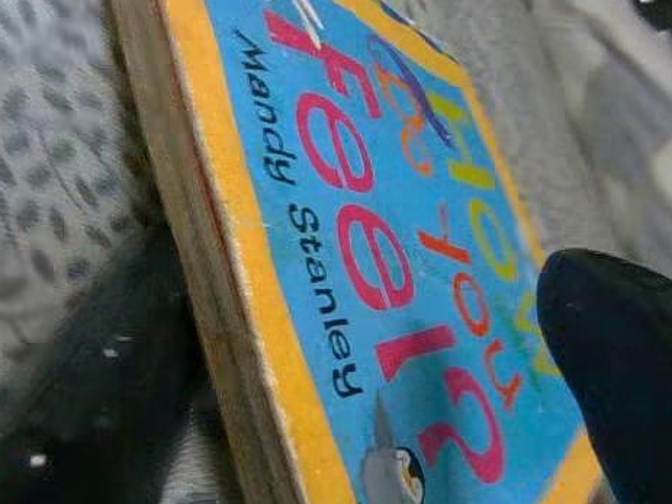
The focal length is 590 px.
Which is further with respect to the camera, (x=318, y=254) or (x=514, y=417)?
(x=514, y=417)

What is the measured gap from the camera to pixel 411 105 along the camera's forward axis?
168mm

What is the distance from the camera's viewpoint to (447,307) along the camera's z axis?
13.1 cm

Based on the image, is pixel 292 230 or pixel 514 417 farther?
pixel 514 417

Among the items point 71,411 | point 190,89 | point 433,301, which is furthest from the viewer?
point 433,301

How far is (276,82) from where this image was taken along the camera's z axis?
4.11 inches

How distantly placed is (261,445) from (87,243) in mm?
37

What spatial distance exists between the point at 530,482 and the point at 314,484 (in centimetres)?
7.4

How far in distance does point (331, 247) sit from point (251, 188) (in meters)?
0.019

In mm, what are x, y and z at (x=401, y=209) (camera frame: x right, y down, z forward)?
(14, -9, 130)

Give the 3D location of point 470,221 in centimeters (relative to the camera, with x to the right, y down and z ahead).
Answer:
(3.8, -0.9, 16.8)

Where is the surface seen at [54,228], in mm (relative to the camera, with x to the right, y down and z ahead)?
(-38, -3, 80)

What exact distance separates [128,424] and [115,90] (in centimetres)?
5.4

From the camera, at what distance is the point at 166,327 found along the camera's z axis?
0.075 metres

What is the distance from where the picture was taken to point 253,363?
2.93 inches

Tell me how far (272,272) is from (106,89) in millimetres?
42

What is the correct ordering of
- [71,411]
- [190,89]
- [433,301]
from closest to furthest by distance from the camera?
[71,411] → [190,89] → [433,301]

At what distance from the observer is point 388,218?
12.2cm

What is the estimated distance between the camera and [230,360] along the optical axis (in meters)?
0.076

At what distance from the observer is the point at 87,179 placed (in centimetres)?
8.7

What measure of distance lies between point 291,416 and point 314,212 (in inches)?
1.36

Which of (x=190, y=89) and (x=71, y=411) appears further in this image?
(x=190, y=89)

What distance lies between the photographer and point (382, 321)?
10.4cm
